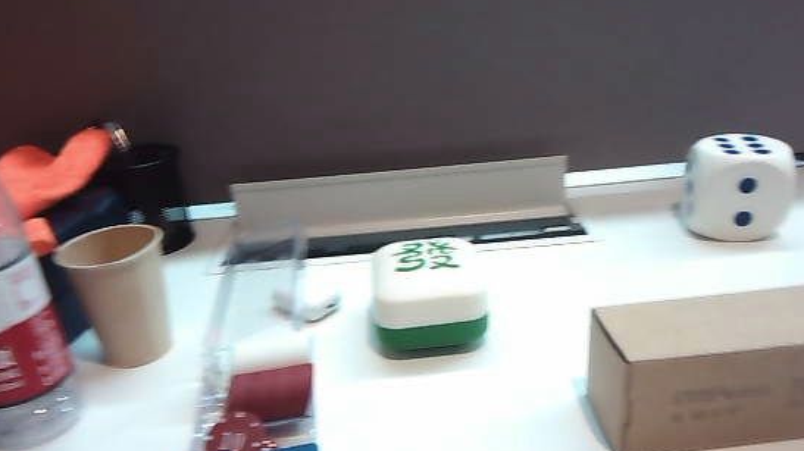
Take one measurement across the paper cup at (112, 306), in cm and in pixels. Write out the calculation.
Actual size ~ 11.0 cm
Edge pixels: (106, 228), (118, 367)
Size in the image = sqrt((118 - 106)**2 + (367 - 228)**2) = 140 px
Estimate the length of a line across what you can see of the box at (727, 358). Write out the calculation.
Actual size ~ 8.8 cm
Edge pixels: (721, 296), (737, 443)
Size in the image = sqrt((737 - 721)**2 + (443 - 296)**2) = 148 px
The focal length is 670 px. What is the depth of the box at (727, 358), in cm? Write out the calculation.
Distance from the camera = focal length * actual size / size in the image = 670 * 8.8 / 148 = 39.8 cm
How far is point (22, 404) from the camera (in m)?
0.428
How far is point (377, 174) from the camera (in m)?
0.723
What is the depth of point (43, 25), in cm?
66.7
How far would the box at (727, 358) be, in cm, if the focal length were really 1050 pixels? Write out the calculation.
Distance from the camera = focal length * actual size / size in the image = 1050 * 8.8 / 148 = 62.4 cm
